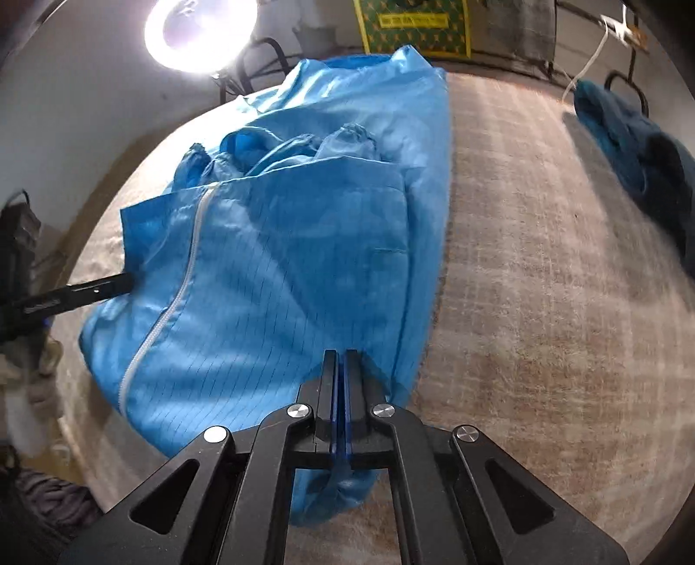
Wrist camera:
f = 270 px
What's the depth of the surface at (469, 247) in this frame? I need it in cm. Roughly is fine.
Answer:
15 cm
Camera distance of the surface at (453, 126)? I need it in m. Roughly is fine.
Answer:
0.20 m
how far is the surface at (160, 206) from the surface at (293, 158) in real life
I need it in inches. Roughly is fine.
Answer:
5 in
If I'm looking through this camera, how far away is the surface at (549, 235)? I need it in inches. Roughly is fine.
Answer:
5 in
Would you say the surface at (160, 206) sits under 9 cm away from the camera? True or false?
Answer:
False
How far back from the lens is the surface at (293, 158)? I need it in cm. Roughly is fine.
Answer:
16 cm
